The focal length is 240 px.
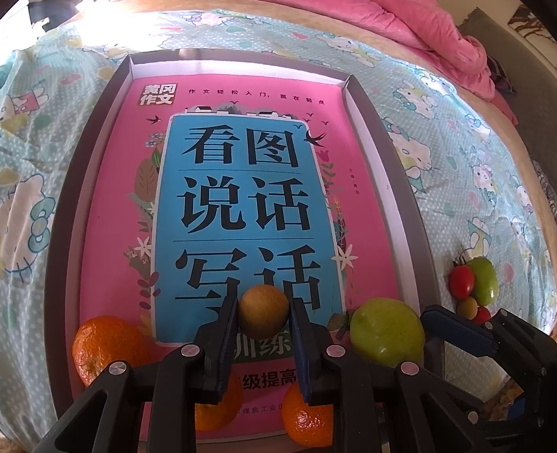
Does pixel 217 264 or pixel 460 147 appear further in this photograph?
pixel 460 147

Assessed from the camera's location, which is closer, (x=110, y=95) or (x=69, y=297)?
(x=69, y=297)

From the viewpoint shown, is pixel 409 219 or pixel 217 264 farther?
pixel 409 219

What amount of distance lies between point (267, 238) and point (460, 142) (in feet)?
1.302

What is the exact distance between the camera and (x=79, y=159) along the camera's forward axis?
11.1cm

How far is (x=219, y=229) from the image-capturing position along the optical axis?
0.458 feet

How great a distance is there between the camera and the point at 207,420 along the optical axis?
0.247ft

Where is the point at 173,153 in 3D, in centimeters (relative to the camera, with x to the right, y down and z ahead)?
(-7.2, -5.2, 15.3)

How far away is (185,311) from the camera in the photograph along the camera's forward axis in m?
0.117

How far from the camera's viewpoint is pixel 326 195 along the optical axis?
17.1 centimetres

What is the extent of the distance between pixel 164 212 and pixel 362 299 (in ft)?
0.445

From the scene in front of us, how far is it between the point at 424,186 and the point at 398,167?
8.2 centimetres

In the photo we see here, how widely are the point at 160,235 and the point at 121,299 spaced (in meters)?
0.043

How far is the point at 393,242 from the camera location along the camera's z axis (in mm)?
170

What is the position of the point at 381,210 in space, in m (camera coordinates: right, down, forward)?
(0.081, -0.013, 0.181)

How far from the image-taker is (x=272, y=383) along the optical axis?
0.113 meters

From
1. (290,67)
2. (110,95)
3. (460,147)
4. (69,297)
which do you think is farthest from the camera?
(460,147)

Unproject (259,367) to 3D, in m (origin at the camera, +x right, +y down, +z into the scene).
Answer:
(-0.009, 0.075, 0.115)

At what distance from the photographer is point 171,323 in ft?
0.368

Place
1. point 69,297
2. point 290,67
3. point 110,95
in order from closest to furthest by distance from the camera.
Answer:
point 69,297
point 110,95
point 290,67

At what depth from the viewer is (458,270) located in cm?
18.2

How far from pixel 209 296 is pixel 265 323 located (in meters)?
0.037

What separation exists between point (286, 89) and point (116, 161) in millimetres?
163
